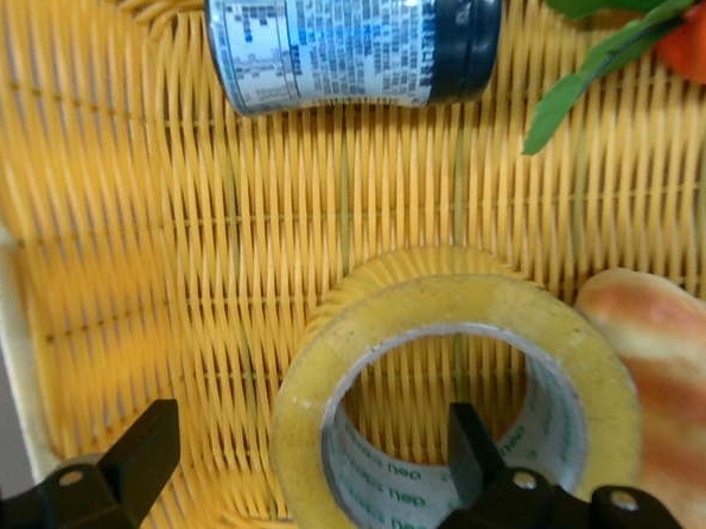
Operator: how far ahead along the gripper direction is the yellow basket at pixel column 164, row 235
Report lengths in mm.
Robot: 31 millimeters along the approach axis.
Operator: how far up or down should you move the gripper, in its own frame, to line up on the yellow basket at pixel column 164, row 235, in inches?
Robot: It's 2.4 inches up in the gripper's frame.
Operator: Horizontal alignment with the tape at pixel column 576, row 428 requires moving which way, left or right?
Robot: Right, no doubt.
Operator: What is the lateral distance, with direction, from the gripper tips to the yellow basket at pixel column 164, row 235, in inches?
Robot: Approximately 2.5 inches to the left.
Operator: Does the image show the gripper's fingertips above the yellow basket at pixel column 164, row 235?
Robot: No.
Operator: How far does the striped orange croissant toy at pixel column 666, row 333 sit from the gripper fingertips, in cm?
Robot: It's 12.0 centimeters.
